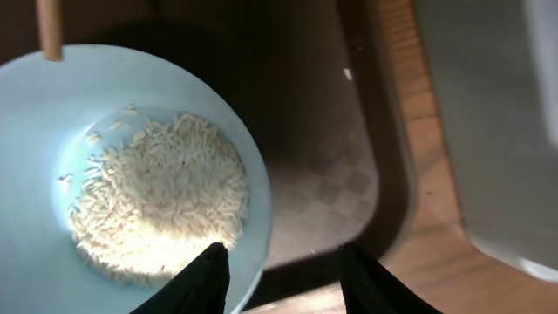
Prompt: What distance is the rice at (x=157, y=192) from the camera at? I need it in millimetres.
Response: 133 mm from the camera.

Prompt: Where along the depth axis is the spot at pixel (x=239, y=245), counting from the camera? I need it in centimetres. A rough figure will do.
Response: Its depth is about 13 cm.

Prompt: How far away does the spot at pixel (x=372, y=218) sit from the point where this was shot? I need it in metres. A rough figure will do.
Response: It's roughly 0.16 m from the lens.

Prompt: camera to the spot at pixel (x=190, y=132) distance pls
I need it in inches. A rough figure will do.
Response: It's about 5 in away.

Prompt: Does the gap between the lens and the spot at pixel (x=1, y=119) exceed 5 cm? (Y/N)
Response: Y.

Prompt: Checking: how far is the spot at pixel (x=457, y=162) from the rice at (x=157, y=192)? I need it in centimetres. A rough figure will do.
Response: Best guess: 16 cm.

